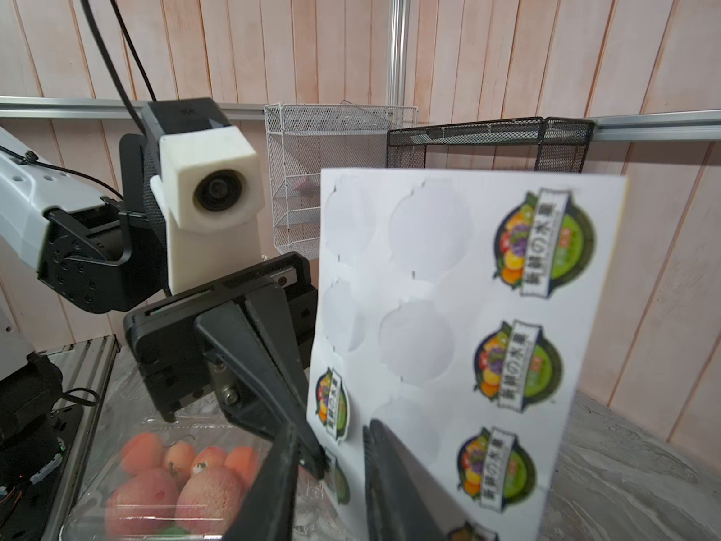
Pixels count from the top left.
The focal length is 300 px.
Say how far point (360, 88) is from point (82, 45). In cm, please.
About 56 cm apart.
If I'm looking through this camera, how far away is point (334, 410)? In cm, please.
The depth is 10 cm.
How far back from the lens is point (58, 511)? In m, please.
About 0.32 m.
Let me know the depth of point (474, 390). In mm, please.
The camera is 76 mm from point (474, 390).
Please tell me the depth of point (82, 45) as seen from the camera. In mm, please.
About 487 mm.
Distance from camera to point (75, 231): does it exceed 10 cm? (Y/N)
Y
